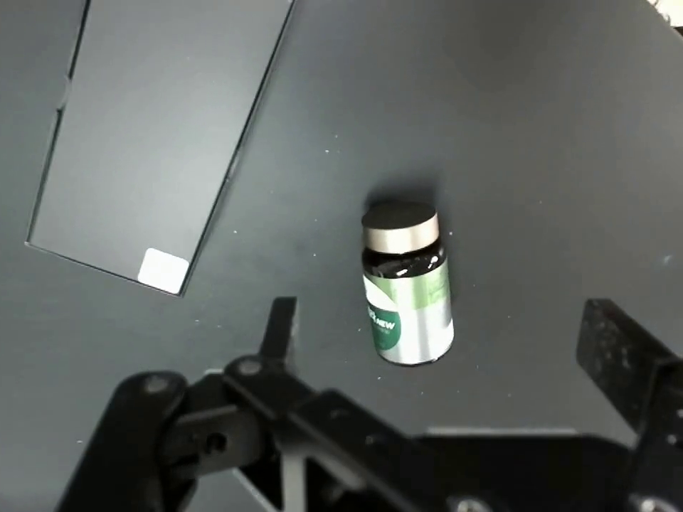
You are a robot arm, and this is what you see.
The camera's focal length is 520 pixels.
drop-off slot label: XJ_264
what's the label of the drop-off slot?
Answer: it's XJ_264
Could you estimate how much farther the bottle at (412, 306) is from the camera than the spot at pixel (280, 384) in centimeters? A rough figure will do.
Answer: 28 cm
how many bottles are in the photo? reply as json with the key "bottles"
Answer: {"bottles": 1}
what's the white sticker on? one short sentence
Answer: the white sticker is on the corner of the dark flat panel.
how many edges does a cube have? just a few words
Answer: twelve edges
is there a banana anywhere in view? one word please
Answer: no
